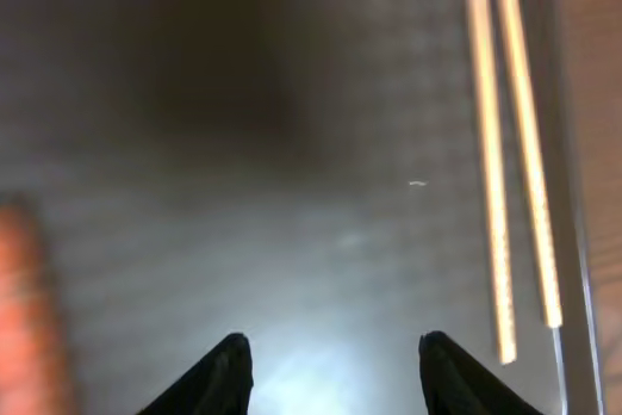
Must the end effector translate rightward to align with the orange carrot stick at (0,311)? (yes/no)
No
Please give the horizontal and the vertical move that line up the jaws with the chopsticks at (495,179). (Unit: cm) Digits only. Positive means right and up.
+8.3, +0.0
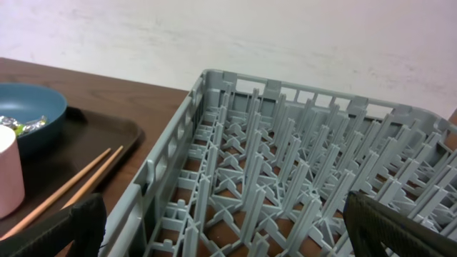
Must the end effector translate rightward to align with the rack at (285,170)? (yes/no)
Yes
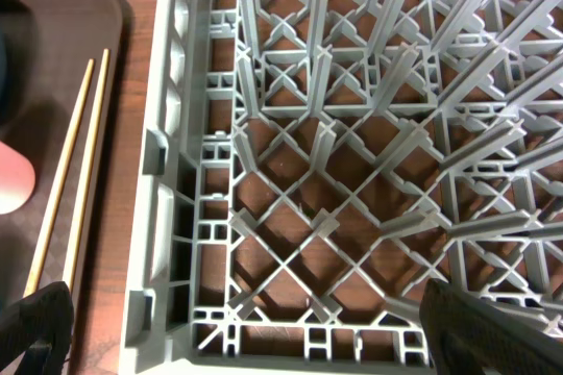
Must the end effector translate rightward to align with the chopsticks at (82,177)? (yes/no)
No
